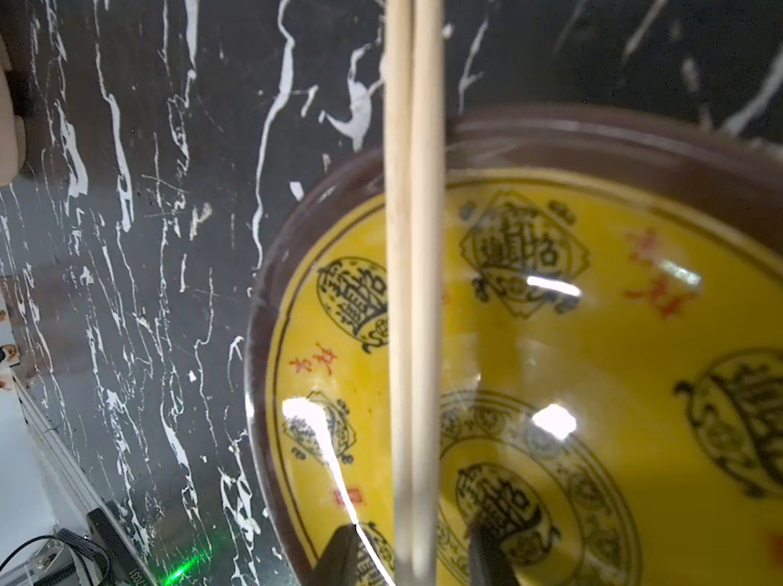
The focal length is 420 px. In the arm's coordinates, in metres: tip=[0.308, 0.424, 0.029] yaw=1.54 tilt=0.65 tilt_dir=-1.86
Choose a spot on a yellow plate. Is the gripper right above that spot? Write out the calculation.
Yellow plate: at (676, 448)
Going straight down, the gripper lands at: (436, 551)
Error right in the picture ≈ 0.039 m
Error up in the picture ≈ 0.037 m
Picture right, in the arm's axes = (cos(yaw), sin(yaw)) = (cos(1.54), sin(1.54)) = (0.031, 1.000)
Picture up, in the arm's axes = (-sin(yaw), cos(yaw)) = (-1.000, 0.031)
Move = error right * picture right + error up * picture up = 0.039 * (0.031, 1.000) + 0.037 * (-1.000, 0.031) = (-0.036, 0.040) m
Target = tip + move = (0.308, 0.424) + (-0.036, 0.040) = (0.272, 0.464) m
Length of the move = sqrt((-0.036)^2 + 0.040^2) = 0.054 m
Lined up (within 0.02 m)? 0.054 >= 0.02, so no
